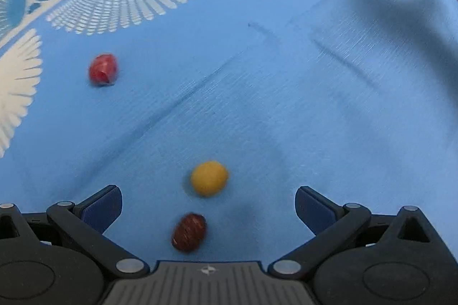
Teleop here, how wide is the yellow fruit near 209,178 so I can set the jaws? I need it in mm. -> 28 millimetres
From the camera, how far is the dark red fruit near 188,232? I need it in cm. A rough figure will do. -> 17 centimetres
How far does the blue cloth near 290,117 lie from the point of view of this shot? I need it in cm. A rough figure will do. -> 21 centimetres
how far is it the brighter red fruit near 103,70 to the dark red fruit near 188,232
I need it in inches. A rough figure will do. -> 7 inches
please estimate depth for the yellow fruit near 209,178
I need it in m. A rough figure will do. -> 0.19 metres
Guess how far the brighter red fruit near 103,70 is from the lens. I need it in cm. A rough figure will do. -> 24 centimetres
